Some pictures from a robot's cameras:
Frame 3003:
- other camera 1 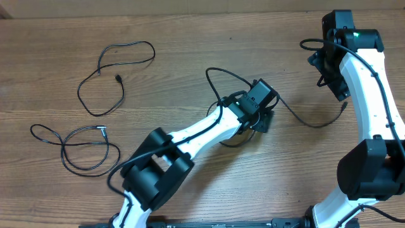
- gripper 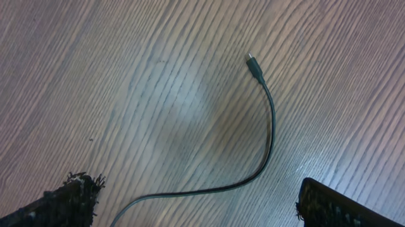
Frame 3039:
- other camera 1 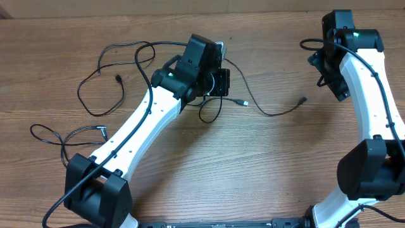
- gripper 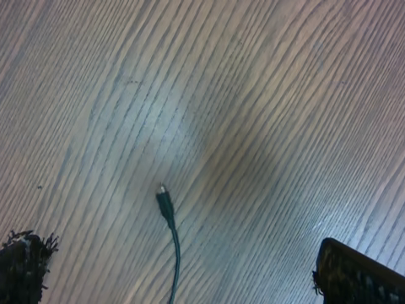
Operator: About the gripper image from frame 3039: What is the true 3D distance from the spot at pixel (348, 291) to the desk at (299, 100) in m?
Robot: 0.211 metres
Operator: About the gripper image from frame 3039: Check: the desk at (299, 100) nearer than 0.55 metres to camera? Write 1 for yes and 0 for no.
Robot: 1
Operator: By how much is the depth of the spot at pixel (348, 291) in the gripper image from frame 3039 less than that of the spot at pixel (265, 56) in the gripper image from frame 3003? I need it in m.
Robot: 0.178 metres
